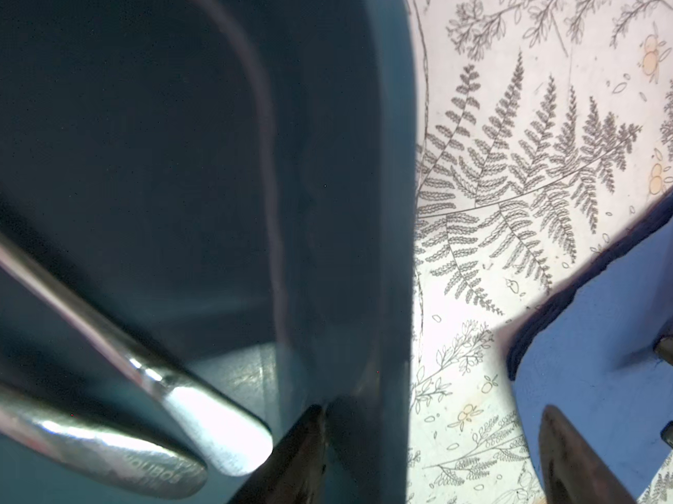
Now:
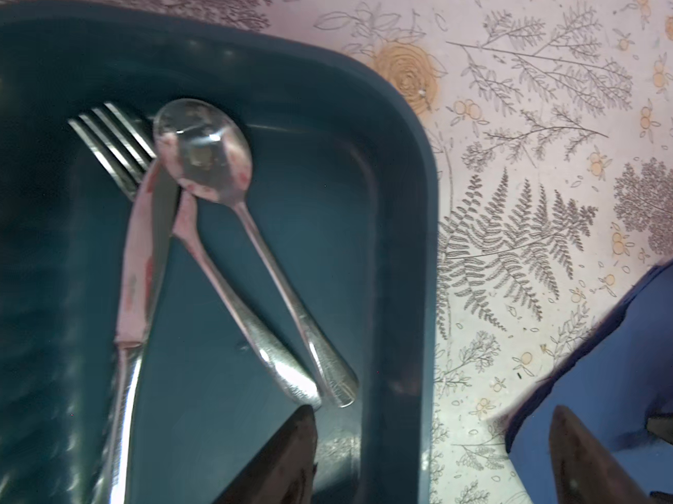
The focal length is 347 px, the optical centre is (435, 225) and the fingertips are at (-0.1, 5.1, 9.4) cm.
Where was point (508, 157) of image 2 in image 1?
[526, 34]
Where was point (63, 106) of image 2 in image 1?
out of view
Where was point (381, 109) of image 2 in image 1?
out of view
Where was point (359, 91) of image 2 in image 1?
out of view
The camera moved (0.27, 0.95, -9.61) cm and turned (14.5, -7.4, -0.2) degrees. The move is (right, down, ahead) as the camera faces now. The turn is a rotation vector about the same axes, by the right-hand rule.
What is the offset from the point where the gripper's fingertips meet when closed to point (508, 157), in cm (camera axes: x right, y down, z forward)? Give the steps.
Match in image 1: (526, 34)
Lens distortion: small
With the camera's turn undone = (526, 34) rotated by (-14.5, 7.4, 0.2) degrees = (565, 132)
Shift in x = 565 - 508 = 57 px
Pixels from centre = 565 - 435 = 130 px
Depth = (focal length * move right - pixels from centre * move ahead) / shift = (347 * 0.27 - 130 * (-9.61)) / 57 = (93.69 - (-1249.3)) / 57 = 1342.99 / 57 = 23.6 cm
Right of the camera ≈ 4.9 cm
Down from the camera ≈ -4.3 cm
From the fingertips = (right, down, depth) - fingertips = (4.9, -4.3, 23.6) - (-0.1, 5.1, 9.4) = (5.0, -9.4, 14.2) cm
Would the fingertips close on that exact spot? no
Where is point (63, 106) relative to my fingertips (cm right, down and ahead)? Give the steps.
Match in image 1: out of view, so can't triangulate
Depth by eye ≈ 14.4 cm
Right of the camera ≈ -15.5 cm
Down from the camera ≈ -4.7 cm
From the fingertips = (right, down, depth) - fingertips = (-15.5, -4.7, 14.4) - (-0.1, 5.1, 9.4) = (-15.4, -9.8, 5.0) cm
Would the fingertips close on that exact spot? no
